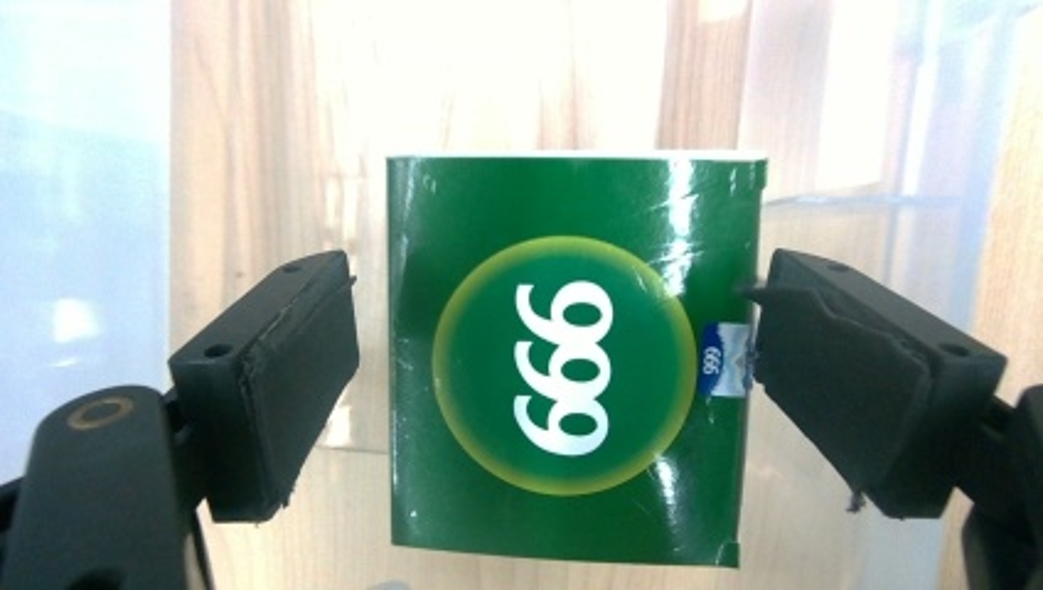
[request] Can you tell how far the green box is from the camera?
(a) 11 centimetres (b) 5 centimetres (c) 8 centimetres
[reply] (a) 11 centimetres
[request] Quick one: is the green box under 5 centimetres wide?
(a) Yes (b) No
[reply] (b) No
